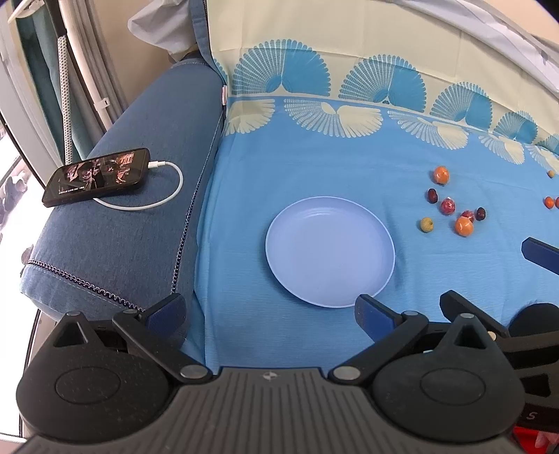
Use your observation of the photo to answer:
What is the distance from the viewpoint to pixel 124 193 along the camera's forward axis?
0.278 metres

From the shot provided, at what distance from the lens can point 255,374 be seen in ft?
0.198

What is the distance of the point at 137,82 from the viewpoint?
775 mm

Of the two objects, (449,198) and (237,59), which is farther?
(237,59)

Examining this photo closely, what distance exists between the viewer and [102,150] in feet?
1.062

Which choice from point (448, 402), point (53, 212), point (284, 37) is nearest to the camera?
point (448, 402)

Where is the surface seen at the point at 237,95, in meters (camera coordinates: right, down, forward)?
(-0.094, -0.365, 0.619)

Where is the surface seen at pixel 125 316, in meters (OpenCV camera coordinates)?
(-0.058, 0.033, 0.086)

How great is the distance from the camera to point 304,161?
0.531 meters

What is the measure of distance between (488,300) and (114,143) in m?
0.669

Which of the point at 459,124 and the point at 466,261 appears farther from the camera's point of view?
the point at 459,124

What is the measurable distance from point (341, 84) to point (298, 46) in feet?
0.511

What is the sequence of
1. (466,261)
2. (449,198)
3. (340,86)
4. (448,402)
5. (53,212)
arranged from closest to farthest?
(448,402)
(53,212)
(466,261)
(449,198)
(340,86)

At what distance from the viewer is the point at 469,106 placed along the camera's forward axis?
0.575 meters

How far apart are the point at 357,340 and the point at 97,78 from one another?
3.407 ft

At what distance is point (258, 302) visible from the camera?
348mm

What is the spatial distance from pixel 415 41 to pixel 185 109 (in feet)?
2.052

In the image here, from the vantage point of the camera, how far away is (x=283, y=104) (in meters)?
0.643

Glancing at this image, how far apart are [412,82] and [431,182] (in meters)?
0.334

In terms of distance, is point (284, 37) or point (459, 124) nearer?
point (284, 37)

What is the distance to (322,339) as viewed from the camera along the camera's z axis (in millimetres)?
317

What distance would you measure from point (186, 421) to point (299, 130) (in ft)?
2.080

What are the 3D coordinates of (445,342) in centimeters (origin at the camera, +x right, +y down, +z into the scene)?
(5.7, 3.6, 6.6)
